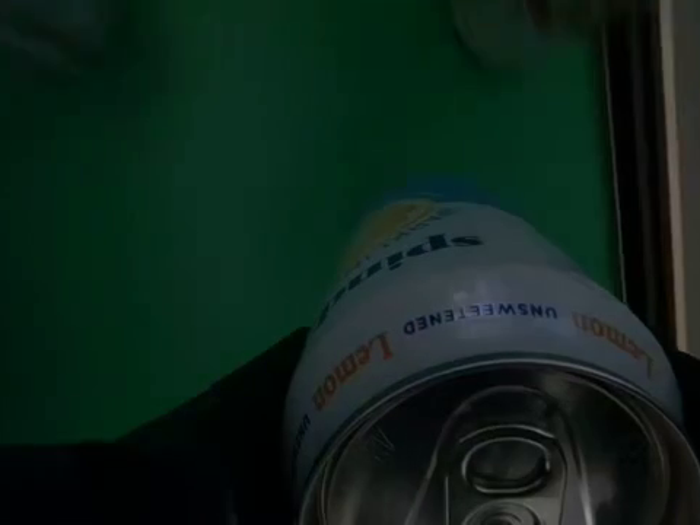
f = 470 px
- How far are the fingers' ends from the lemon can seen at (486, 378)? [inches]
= 1.7
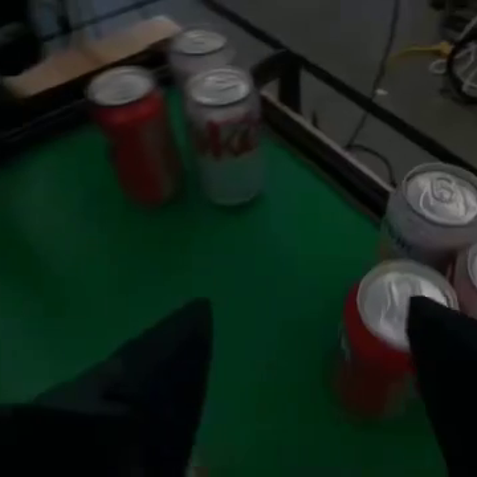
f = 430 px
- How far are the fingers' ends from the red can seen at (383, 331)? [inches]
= 5.4
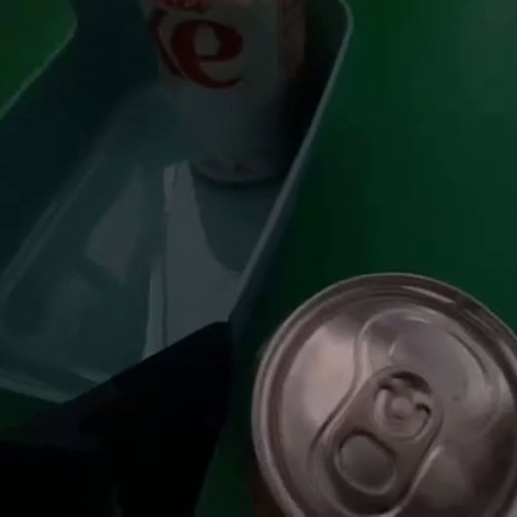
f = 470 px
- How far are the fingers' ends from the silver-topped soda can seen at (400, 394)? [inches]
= 1.0
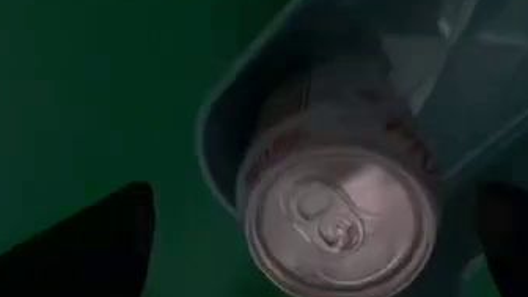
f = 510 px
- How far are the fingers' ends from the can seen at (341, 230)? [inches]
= 0.9
